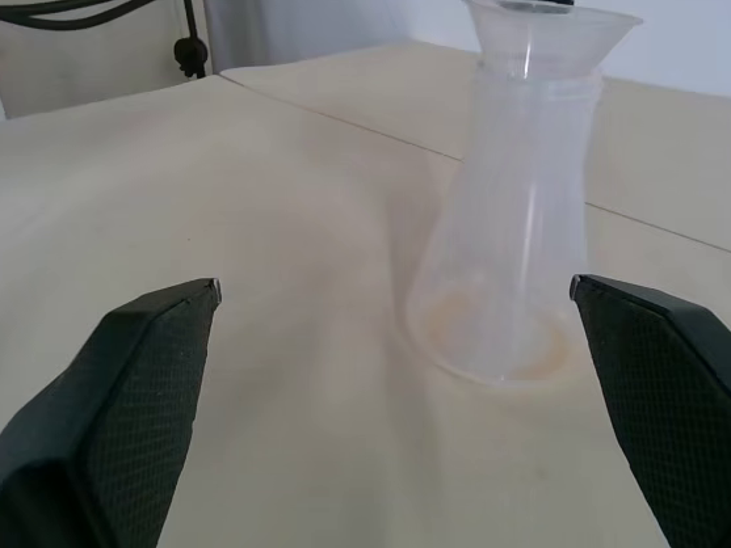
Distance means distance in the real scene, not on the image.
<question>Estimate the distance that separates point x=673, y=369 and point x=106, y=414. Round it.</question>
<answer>~7cm</answer>
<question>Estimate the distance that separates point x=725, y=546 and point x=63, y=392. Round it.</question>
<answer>~8cm</answer>
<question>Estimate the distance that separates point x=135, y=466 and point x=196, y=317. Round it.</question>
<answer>~3cm</answer>
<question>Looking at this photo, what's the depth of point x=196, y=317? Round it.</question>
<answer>~9cm</answer>
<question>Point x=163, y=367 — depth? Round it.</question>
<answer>~7cm</answer>
